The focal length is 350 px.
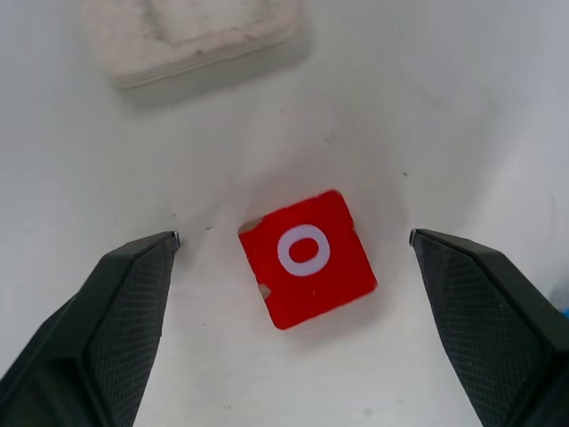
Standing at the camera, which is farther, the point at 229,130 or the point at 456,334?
the point at 229,130

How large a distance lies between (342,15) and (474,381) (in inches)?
4.37

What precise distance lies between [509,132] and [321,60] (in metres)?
0.071

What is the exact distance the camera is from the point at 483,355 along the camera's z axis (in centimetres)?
7.0

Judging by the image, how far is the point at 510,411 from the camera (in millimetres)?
63

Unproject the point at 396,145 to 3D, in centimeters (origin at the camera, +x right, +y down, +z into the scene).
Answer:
(3.9, -2.3, 11.7)

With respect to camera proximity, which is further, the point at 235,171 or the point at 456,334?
the point at 235,171

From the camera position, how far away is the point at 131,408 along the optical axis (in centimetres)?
7.0

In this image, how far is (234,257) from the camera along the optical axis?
108 millimetres

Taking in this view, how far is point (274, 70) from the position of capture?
11.1 centimetres

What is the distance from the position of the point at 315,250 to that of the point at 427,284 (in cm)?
3.1

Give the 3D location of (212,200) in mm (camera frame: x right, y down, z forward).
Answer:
(-21, -4, 110)

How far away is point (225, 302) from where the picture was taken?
10.6cm

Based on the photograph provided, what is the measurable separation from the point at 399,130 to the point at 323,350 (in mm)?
75

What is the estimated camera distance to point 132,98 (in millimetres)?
106

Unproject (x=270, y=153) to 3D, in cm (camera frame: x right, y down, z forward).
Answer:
(-0.3, -1.9, 11.2)

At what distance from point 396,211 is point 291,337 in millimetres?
52

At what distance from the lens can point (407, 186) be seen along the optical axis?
0.380 ft

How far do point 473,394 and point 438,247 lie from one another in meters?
0.034

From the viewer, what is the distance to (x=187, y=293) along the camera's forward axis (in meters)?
0.105
